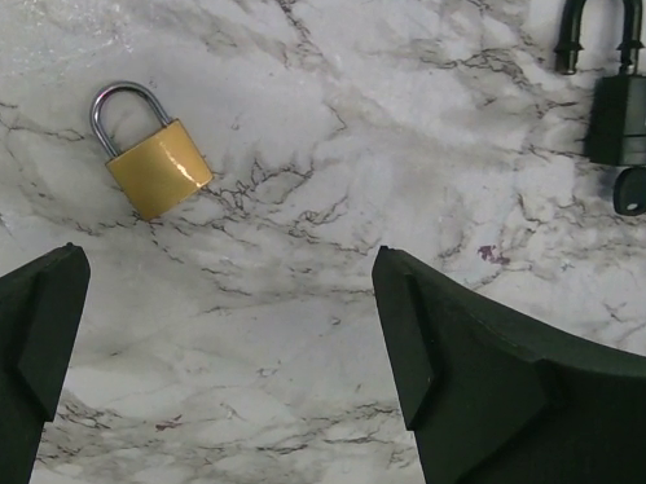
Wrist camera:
Which arrow key, right or left, moves a cursor on this image from the black padlock @ x=624, y=137 toward the brass padlock @ x=163, y=170?
=> left
If the picture were reflected across its vertical centre line, is the brass padlock @ x=163, y=170 then to the right or left of the black padlock @ x=624, y=137?
=> right
